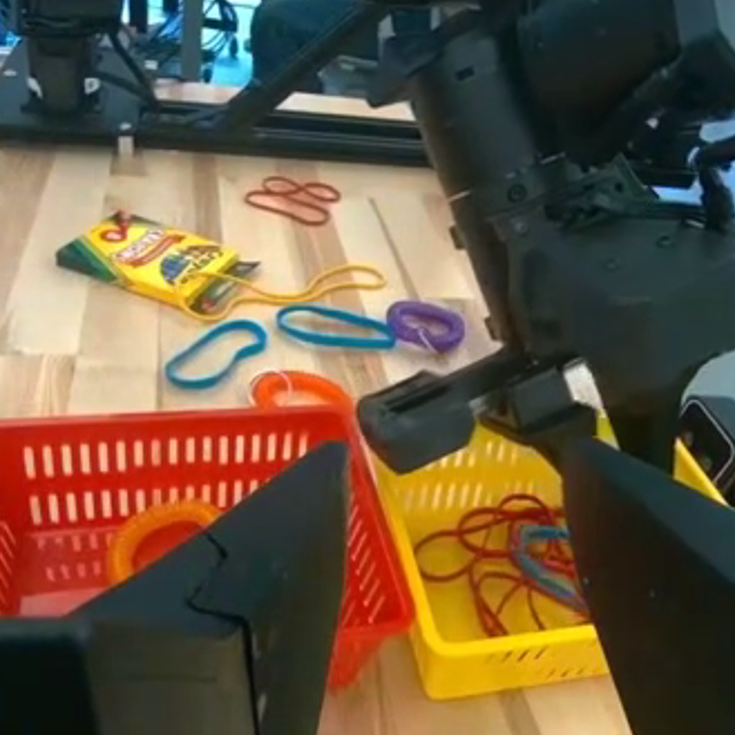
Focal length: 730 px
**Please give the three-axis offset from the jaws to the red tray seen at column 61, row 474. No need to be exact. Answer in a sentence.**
Move 151 millimetres left, 97 millimetres down and 165 millimetres forward.

